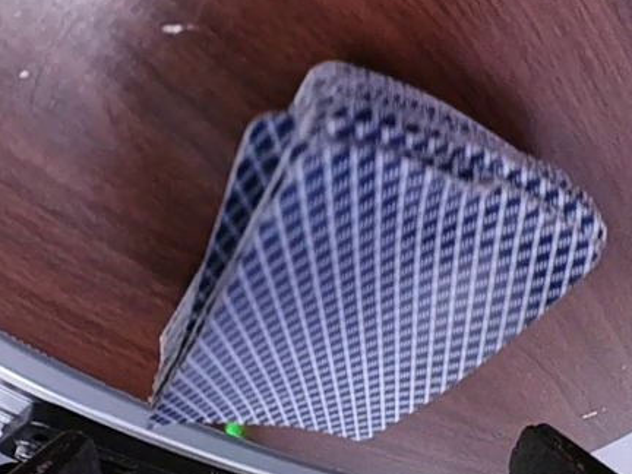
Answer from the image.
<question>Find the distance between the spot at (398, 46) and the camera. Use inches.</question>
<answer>3.2 inches</answer>
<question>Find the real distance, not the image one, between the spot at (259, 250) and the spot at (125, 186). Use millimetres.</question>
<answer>47 millimetres</answer>
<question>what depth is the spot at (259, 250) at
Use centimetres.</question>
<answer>6.8 centimetres</answer>
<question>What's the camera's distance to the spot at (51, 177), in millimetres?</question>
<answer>97 millimetres</answer>
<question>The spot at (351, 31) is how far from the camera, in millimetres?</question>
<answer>79 millimetres</answer>
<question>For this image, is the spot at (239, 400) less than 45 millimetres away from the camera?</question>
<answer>nope</answer>
